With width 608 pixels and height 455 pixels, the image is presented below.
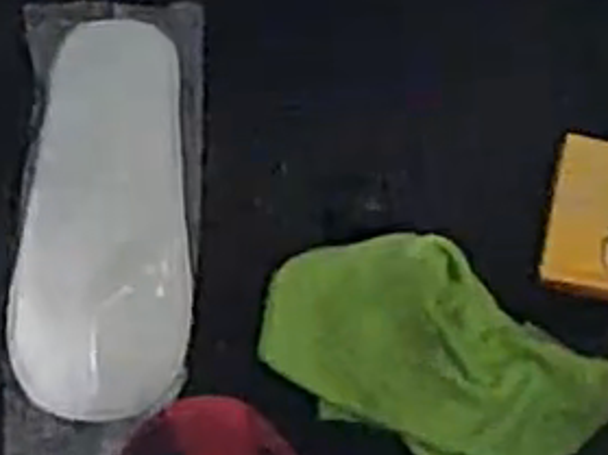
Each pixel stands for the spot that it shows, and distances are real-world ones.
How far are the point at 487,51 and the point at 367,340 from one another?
10.78 inches

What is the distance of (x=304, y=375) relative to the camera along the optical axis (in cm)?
79.8

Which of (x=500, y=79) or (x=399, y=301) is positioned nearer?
(x=399, y=301)

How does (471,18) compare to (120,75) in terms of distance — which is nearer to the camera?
(120,75)

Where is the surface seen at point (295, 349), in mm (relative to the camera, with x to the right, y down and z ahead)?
(-5, 72, 802)

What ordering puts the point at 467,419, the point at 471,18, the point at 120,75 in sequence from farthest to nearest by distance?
the point at 471,18, the point at 120,75, the point at 467,419

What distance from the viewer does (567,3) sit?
0.927m

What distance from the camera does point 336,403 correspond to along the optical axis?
794 mm

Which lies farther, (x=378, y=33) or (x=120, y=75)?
(x=378, y=33)

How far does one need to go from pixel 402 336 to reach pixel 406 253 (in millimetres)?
51

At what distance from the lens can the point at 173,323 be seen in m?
0.820

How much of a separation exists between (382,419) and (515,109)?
281 mm

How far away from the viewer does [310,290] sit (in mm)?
806

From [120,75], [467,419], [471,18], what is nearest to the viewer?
[467,419]

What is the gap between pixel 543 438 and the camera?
79.0 centimetres

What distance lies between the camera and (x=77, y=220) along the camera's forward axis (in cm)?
83.9

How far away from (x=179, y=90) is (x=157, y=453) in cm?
28.0

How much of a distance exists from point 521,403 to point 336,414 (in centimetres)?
10.8

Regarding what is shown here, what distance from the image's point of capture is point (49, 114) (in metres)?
0.869

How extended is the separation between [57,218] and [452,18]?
32.9 centimetres

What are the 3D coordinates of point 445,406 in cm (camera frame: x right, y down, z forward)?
(8.2, 10.4, 78.8)

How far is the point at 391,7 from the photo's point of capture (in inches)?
39.27

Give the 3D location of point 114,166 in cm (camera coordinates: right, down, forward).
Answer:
(-12.0, -3.9, 85.8)
